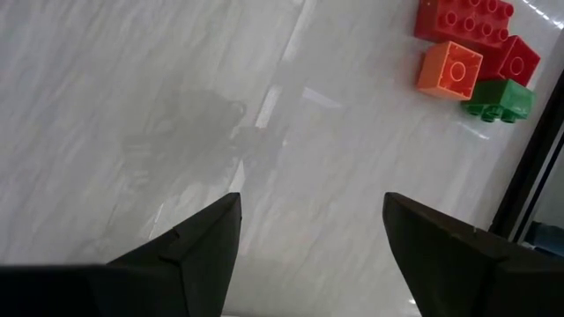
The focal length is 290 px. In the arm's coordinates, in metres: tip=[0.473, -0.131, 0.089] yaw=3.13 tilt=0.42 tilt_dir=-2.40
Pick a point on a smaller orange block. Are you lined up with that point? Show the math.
Smaller orange block: at (451, 62)
Spot straight below the gripper: (255, 177)
Offset right in the picture ≈ 0.136 m
Offset up in the picture ≈ 0.080 m
Picture right, in the arm's axes = (cos(yaw), sin(yaw)) = (cos(3.13), sin(3.13)) = (-1.000, 0.012)
Picture up, in the arm's axes = (-sin(yaw), cos(yaw)) = (-0.012, -1.000)
Move = offset right × picture right + offset up × picture up = 0.136 × (-1.000, 0.012) + 0.080 × (-0.012, -1.000) = (-0.137, -0.078) m
Goal = tip + move = (0.473, -0.131) + (-0.137, -0.078) = (0.336, -0.209) m
Distance to move = √((-0.137)² + (-0.078)²) = 0.158 m
Lined up (within 0.02 m)? 0.158 ≥ 0.02, so no
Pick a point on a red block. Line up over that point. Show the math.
Red block: at (469, 22)
Spot straight below the gripper: (255, 177)
Offset right in the picture ≈ 0.146 m
Offset up in the picture ≈ 0.107 m
Picture right, in the arm's axes = (cos(yaw), sin(yaw)) = (cos(3.13), sin(3.13)) = (-1.000, 0.012)
Picture up, in the arm's axes = (-sin(yaw), cos(yaw)) = (-0.012, -1.000)
Move = offset right × picture right + offset up × picture up = 0.146 × (-1.000, 0.012) + 0.107 × (-0.012, -1.000) = (-0.147, -0.105) m
Goal = tip + move = (0.473, -0.131) + (-0.147, -0.105) = (0.326, -0.236) m
Distance to move = √((-0.147)² + (-0.105)²) = 0.181 m
Lined up to begin with (within 0.02 m)? 0.181 ≥ 0.02, so no
